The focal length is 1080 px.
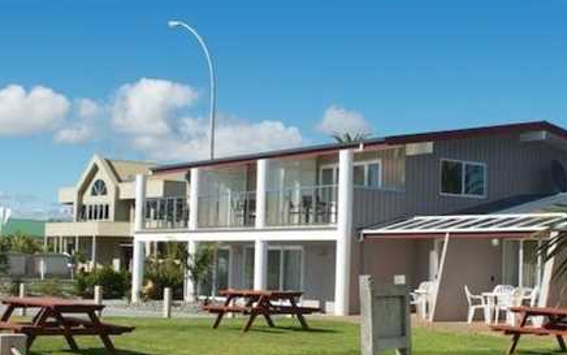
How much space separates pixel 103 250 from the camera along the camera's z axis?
6445cm

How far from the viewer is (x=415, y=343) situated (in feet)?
66.1

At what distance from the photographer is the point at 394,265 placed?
3239cm

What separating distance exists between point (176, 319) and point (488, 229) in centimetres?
814

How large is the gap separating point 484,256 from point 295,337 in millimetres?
9622

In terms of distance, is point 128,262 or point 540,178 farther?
point 128,262

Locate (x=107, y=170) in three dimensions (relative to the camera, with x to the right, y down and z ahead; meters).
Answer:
(-10.40, -0.36, 64.60)

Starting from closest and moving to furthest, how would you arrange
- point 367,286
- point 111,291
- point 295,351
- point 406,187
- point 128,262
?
point 367,286 → point 295,351 → point 406,187 → point 111,291 → point 128,262

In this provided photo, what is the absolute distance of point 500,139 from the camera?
34333 millimetres

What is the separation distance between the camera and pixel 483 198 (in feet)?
111

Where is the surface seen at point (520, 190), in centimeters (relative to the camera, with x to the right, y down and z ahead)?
(770, 41, 3463)

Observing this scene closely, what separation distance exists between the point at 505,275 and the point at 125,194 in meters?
36.6

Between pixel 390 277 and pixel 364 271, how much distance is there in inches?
35.4

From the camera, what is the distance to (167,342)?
773 inches

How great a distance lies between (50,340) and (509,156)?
19.3 metres

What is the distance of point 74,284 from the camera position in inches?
1635

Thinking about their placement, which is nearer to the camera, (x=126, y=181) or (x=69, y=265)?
(x=69, y=265)

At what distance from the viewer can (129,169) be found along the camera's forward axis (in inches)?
2591

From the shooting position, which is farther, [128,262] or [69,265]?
[128,262]

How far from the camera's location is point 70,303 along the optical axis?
1635cm

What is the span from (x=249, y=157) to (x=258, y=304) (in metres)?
14.0

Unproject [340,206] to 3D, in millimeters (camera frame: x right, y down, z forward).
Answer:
(1656, 838, 31478)

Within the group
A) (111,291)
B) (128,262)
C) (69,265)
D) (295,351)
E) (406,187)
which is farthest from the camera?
(128,262)
